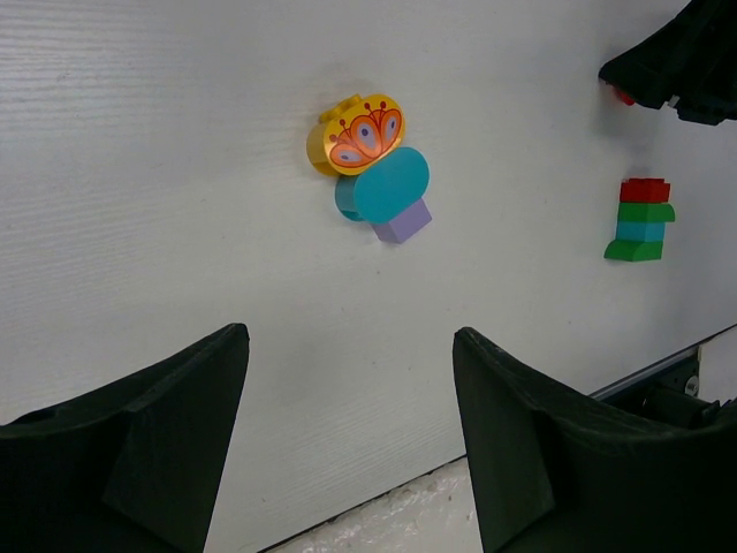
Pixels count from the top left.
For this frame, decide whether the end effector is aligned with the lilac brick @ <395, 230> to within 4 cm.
no
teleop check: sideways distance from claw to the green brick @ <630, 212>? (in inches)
right by 10.8 in
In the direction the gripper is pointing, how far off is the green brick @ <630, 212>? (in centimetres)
about 26.2 cm
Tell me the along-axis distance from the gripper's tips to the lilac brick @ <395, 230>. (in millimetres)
about 145 mm
